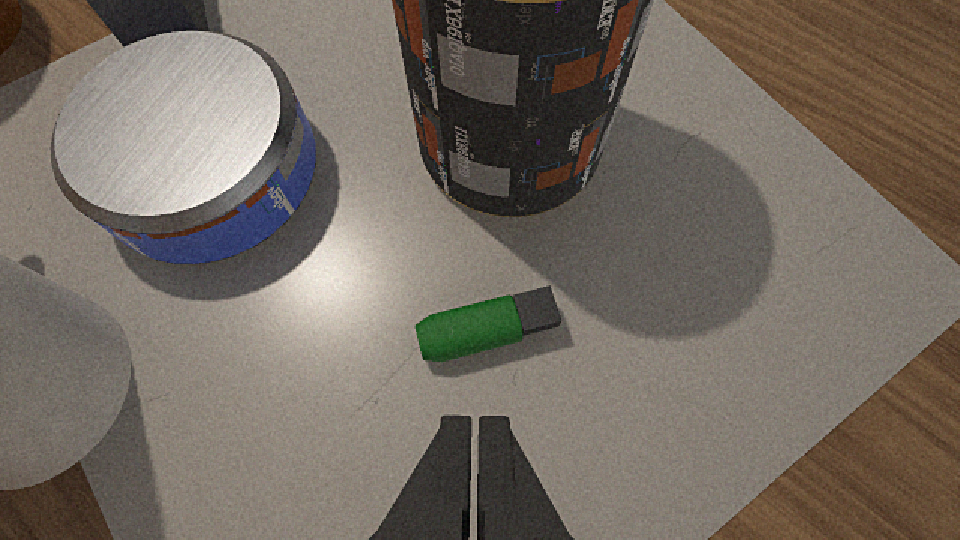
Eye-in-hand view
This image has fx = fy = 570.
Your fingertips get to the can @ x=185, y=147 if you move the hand 9.9 cm to the left, 4.8 cm up and 10.5 cm forward.
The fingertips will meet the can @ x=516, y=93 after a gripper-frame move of 1.1 cm to the right, 6.4 cm up and 6.6 cm forward.
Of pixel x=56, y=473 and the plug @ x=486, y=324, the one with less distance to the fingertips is the plug @ x=486, y=324.
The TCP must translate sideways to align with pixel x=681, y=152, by 8.3 cm to the right.
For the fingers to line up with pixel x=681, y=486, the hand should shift 6.6 cm to the right.
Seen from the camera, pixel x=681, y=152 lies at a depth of 23.3 cm.
